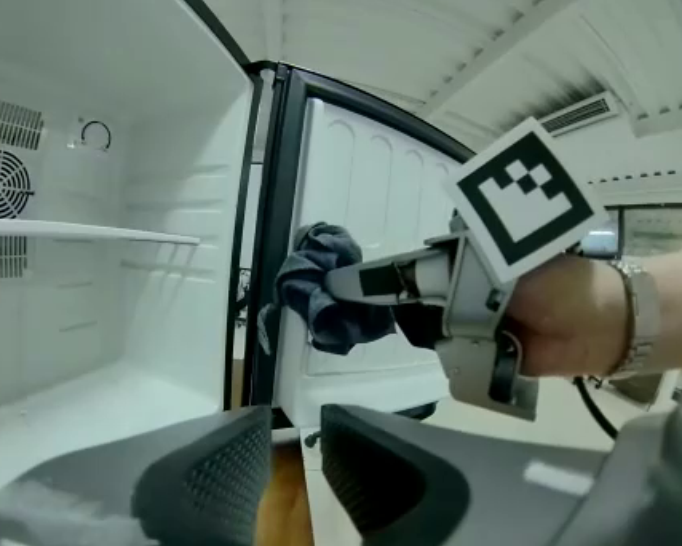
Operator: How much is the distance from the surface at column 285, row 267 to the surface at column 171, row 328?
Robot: 18.2 centimetres
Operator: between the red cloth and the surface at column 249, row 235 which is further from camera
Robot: I can't answer that: there isn't a red cloth in the photo.
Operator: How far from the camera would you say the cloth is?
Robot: 20.6 centimetres
